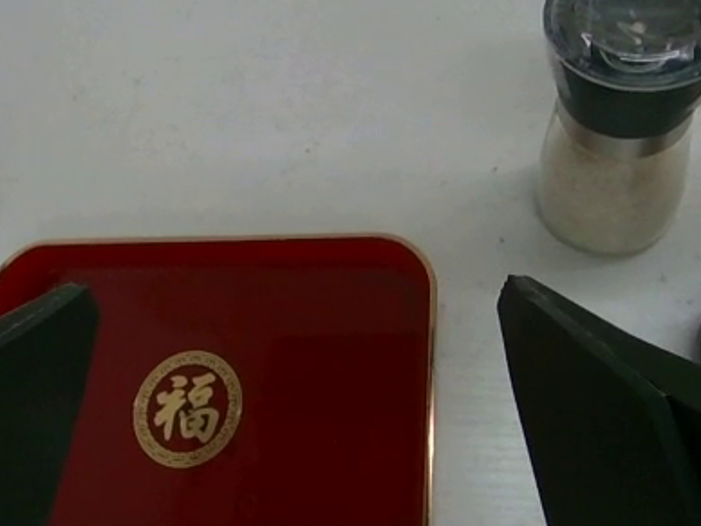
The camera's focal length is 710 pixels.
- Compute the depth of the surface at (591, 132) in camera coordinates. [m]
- Roughly 0.262 meters from the viewpoint.
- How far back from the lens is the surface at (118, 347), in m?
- 0.364 meters.
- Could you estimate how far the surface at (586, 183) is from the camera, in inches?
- 11.5 inches.
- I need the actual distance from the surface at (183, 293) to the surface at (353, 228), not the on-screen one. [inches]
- 3.7 inches or so.
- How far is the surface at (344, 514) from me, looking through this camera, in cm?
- Looks like 30.9 centimeters.
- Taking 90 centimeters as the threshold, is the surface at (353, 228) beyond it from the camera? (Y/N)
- N.
